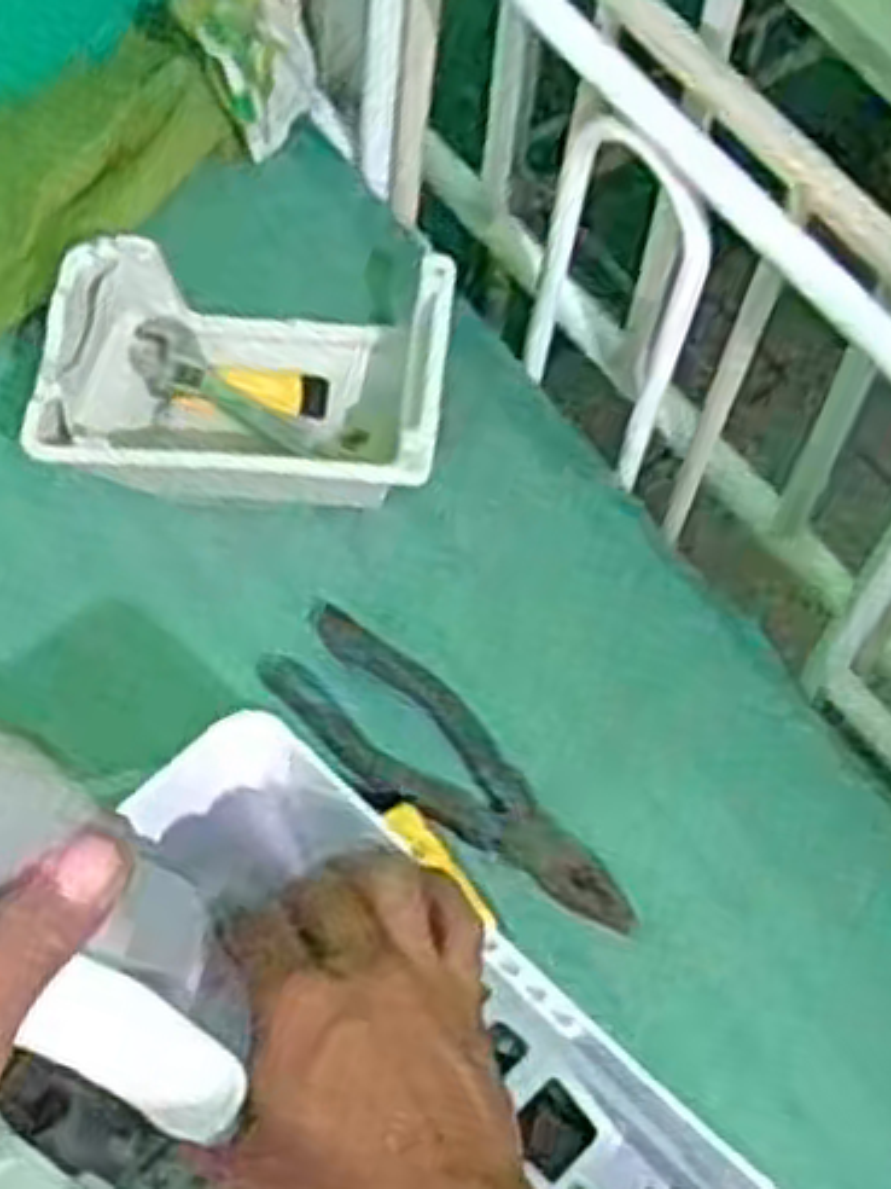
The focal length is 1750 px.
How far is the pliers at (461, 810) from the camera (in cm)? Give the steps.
Opposite edges: (310, 612), (630, 933)
Actual size parallel to the image plane ≈ 20.9 cm
Size in pixels = √((630 - 310)² + (933 - 612)²) = 453 px
Depth = focal length · actual size / size in pixels = 1750 · 20.9 / 453 = 80.7 cm
